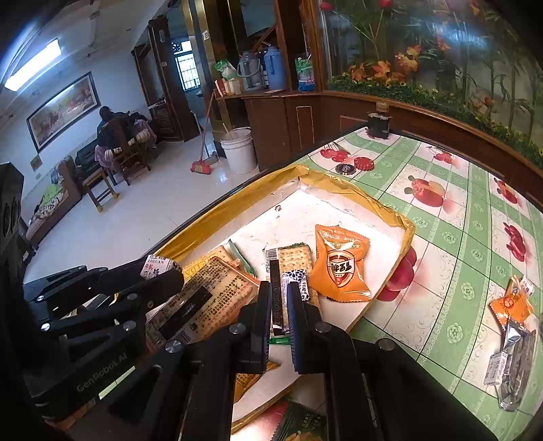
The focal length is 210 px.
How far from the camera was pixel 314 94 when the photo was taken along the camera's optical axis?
3.632 ft

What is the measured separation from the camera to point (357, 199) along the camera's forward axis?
0.790 feet

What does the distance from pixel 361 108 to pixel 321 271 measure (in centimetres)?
120.5

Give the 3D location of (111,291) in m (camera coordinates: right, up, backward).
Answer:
(-0.122, -0.042, -0.114)

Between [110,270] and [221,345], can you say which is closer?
[221,345]

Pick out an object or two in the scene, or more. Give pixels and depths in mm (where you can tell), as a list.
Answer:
- thin green snack packet (299, 424)
- silver packet (516, 356)
- orange packet (339, 264): 195 mm

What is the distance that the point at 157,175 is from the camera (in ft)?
7.703

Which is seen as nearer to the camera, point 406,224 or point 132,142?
point 406,224

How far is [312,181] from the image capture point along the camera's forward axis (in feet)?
0.905

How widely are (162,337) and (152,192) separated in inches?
94.11

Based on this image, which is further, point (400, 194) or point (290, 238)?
point (400, 194)

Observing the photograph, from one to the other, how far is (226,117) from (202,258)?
1.995 m

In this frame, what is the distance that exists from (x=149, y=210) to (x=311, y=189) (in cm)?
200.4

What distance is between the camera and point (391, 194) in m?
0.285

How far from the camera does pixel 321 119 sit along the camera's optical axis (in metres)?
1.246

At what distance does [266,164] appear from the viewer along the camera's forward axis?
1716 mm

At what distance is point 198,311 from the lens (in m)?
0.157

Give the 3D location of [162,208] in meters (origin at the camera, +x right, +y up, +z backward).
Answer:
(-1.087, 0.237, -1.757)
